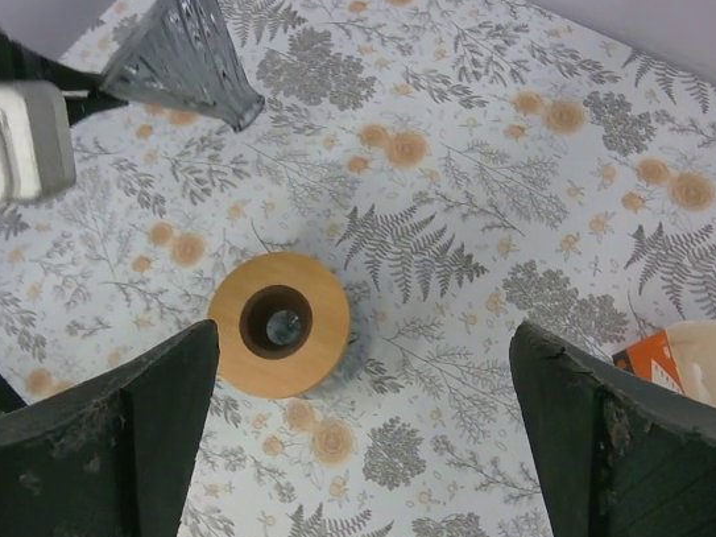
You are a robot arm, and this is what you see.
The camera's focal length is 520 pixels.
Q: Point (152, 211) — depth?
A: around 23.6 in
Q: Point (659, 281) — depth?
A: around 18.8 in
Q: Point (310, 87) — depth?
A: around 24.2 in
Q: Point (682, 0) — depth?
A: around 19.3 in
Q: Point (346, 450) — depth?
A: around 18.9 in
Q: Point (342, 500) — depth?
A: around 18.4 in
